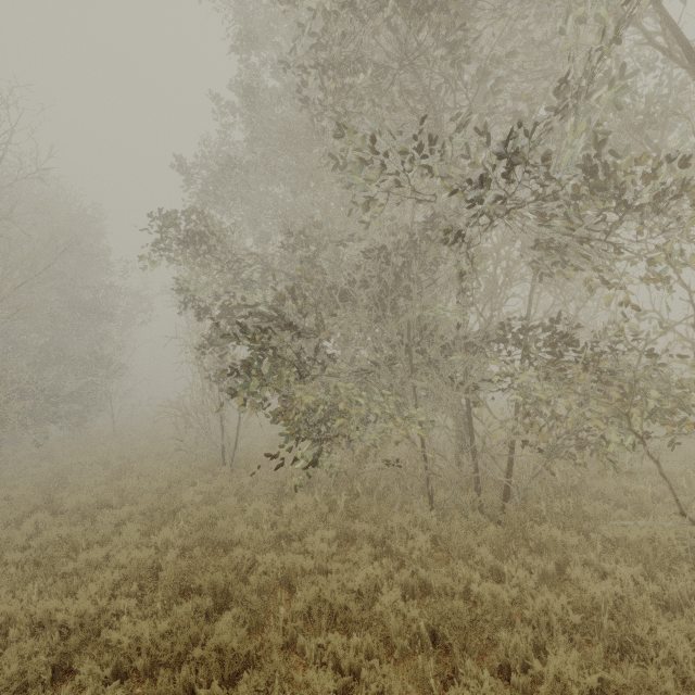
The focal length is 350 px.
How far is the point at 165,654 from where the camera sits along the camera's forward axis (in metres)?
4.36

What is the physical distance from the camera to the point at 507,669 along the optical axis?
12.6 ft

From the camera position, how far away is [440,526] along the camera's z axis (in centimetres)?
664

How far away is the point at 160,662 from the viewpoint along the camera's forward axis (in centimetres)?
394

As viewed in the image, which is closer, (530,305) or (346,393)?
(346,393)

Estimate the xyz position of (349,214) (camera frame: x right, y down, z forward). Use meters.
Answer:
(0.03, -2.23, 5.83)

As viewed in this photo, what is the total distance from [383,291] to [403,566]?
5532 mm

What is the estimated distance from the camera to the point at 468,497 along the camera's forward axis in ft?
24.1

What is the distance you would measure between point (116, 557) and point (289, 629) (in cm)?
365

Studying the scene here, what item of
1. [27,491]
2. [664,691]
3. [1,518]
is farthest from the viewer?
[27,491]

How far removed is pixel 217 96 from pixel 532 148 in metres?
11.9

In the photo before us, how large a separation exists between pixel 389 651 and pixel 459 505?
3644 millimetres

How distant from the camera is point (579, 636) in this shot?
3.97m

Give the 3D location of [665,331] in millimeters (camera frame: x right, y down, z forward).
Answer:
(2837, -141, 3104)

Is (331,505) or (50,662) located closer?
(50,662)

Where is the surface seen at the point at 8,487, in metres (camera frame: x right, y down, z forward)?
(-11.53, 4.74, 11.80)

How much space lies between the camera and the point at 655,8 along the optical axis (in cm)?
459

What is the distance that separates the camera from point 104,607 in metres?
5.03

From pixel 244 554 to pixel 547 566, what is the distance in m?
4.96

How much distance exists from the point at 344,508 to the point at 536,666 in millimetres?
5107

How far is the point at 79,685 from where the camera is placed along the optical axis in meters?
4.27

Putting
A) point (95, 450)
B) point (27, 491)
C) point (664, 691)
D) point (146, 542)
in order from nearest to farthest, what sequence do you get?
point (664, 691), point (146, 542), point (27, 491), point (95, 450)
